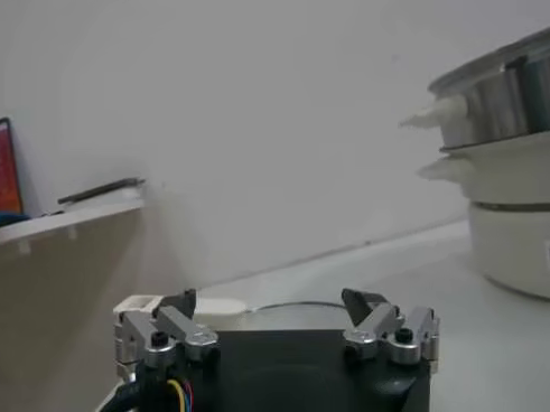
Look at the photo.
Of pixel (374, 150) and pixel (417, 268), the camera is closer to pixel (417, 268).
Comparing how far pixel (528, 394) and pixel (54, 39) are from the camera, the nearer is pixel (528, 394).
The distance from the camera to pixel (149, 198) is thirty inches.
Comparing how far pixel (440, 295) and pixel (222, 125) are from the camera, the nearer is pixel (440, 295).
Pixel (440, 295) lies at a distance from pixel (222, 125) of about nineteen inches.
